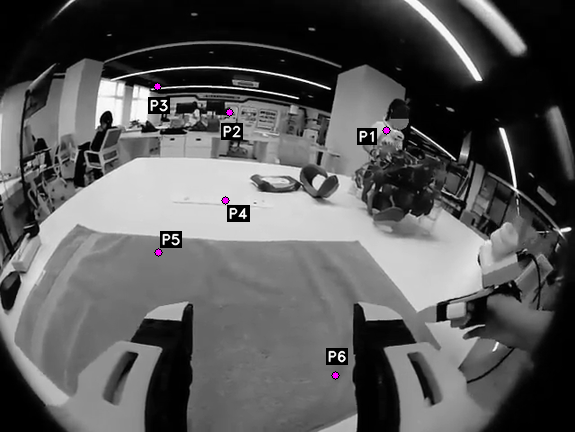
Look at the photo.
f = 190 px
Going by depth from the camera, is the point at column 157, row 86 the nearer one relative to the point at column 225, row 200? No.
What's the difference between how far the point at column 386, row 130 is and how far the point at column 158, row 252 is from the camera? 961 millimeters.
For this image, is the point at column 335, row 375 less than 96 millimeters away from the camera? No.
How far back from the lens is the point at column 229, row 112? 5553 millimeters.
